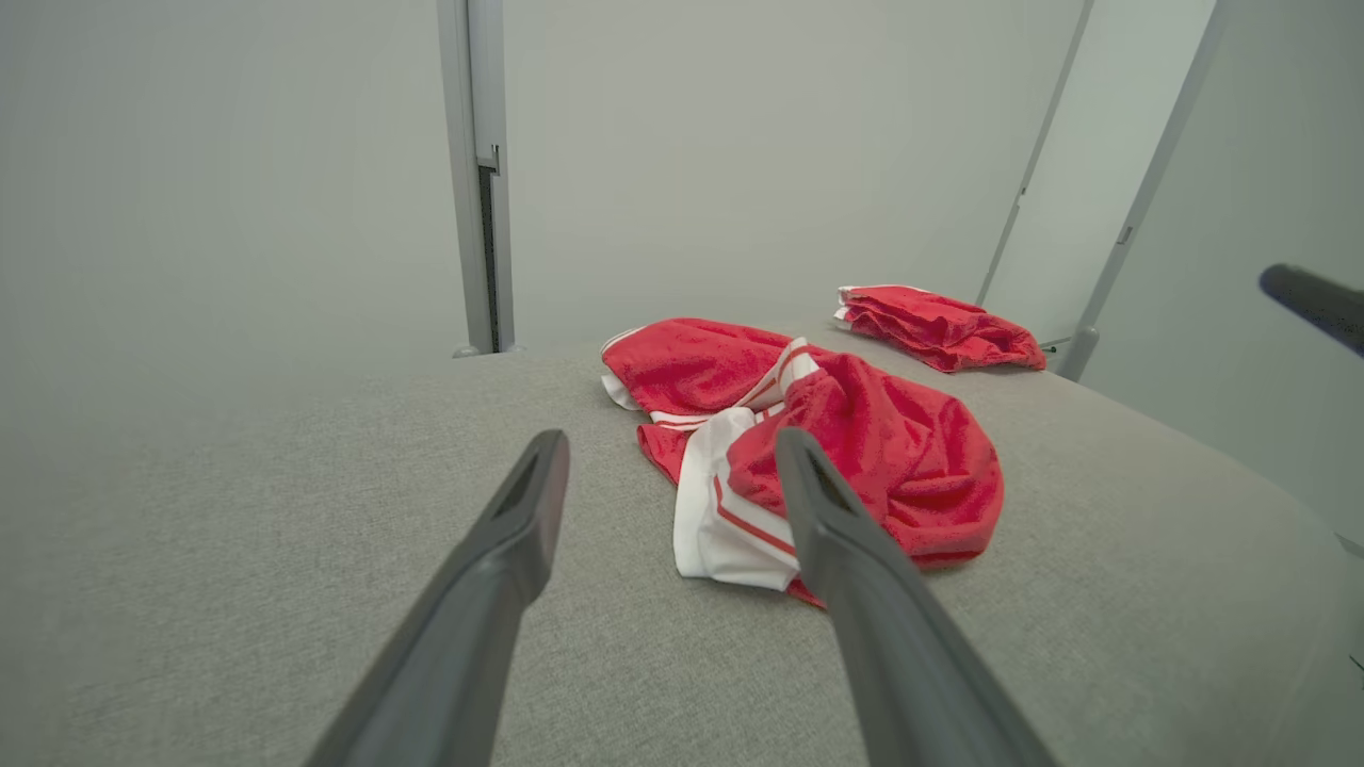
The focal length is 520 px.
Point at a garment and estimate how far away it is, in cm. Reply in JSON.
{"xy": [944, 331], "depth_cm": 48.2}
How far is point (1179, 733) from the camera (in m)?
0.21
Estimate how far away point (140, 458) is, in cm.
27.2
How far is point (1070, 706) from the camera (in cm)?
21.4
